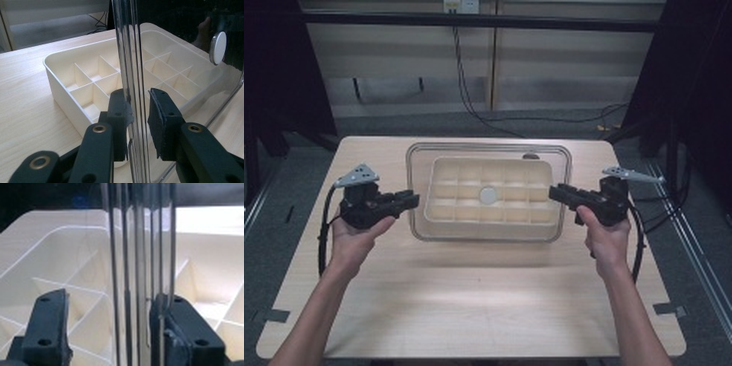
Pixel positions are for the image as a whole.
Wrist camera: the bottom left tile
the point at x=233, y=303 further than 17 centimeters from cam yes
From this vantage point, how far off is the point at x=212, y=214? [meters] 0.461
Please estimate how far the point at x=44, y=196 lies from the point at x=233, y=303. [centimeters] 17.3
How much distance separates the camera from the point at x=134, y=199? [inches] 3.0
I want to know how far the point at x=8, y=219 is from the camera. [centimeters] 17.2
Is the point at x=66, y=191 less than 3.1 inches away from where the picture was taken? no
